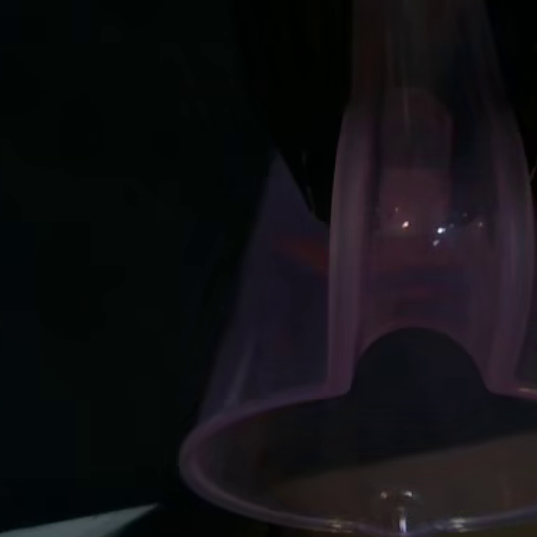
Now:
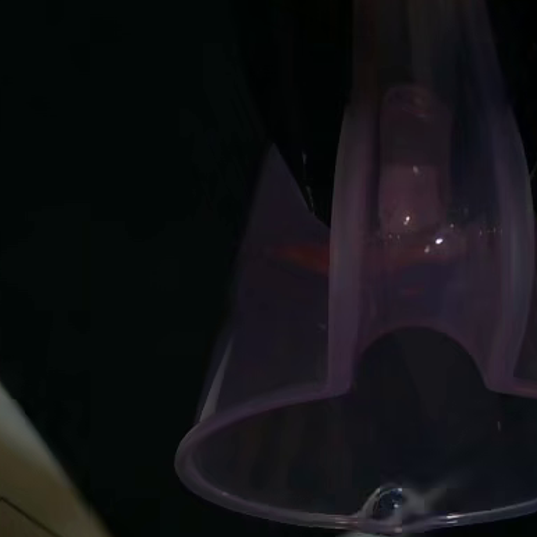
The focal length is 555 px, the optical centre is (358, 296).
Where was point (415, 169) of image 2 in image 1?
moved
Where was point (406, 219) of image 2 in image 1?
moved
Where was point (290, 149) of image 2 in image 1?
on the gripper
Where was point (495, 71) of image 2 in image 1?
on the gripper
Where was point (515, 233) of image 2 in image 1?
on the gripper
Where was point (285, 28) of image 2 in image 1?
on the gripper
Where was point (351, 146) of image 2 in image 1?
on the gripper
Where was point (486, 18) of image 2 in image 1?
on the gripper
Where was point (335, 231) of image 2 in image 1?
on the gripper
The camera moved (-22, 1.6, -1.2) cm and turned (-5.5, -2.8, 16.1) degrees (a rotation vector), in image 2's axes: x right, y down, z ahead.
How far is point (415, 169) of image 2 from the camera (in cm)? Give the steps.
Match in image 1: it moved, so can't triangulate
Depth by eye ≈ 7.6 cm
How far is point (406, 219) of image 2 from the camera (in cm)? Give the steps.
Match in image 1: it moved, so can't triangulate
Depth by eye ≈ 7.7 cm
